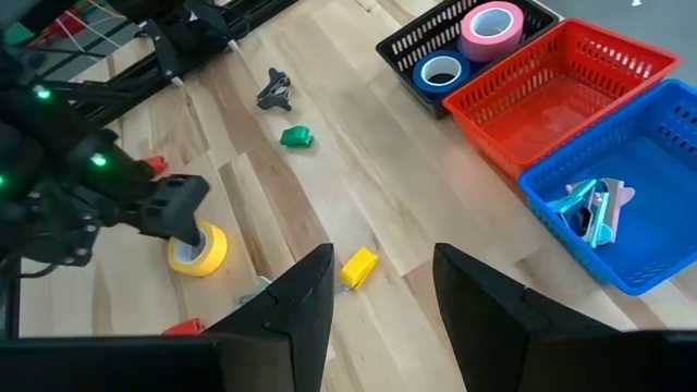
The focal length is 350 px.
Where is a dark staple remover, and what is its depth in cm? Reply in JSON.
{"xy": [273, 89], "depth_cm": 47.5}
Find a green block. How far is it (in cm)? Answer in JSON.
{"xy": [294, 137], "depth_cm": 42.7}
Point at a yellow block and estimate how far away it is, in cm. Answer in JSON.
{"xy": [357, 267], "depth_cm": 33.3}
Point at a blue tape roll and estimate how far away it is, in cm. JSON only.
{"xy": [442, 72], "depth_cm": 41.5}
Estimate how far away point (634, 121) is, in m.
0.30
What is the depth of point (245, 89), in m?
0.52
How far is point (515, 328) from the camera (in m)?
0.06
